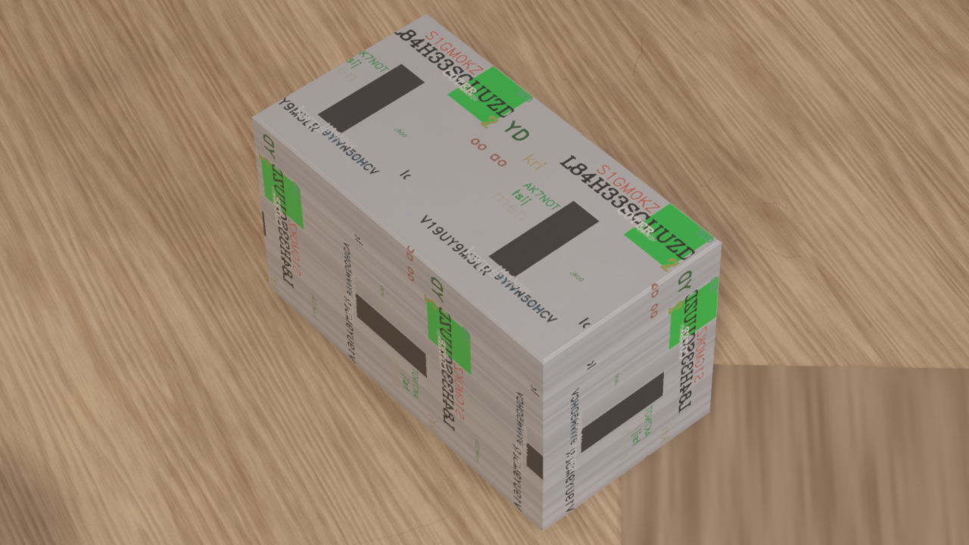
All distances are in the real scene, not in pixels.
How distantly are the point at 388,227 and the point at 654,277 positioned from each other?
0.076 metres

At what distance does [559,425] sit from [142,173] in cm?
19.8

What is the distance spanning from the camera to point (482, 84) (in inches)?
32.03

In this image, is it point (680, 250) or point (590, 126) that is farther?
point (590, 126)

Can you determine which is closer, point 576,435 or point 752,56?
point 576,435

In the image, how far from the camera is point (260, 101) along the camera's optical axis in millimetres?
919

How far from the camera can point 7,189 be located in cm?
89.3

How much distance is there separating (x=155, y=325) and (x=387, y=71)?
0.361 feet

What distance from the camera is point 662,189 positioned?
0.889m

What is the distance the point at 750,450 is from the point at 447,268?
0.115 meters

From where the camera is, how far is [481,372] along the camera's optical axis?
0.774 metres

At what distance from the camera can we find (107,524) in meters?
0.802

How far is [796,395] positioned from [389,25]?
20.7 cm

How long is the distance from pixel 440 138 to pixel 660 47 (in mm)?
157

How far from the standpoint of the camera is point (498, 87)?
0.813m

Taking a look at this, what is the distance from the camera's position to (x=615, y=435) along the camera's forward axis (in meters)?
0.793

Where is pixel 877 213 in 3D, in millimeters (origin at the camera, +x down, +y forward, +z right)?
(-19, 881, 124)

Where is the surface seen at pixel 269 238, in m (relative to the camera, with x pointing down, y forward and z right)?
(-0.010, 0.842, -0.065)

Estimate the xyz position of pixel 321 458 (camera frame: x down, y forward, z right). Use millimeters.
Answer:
(54, 817, -48)

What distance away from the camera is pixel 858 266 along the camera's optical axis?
2.840 ft
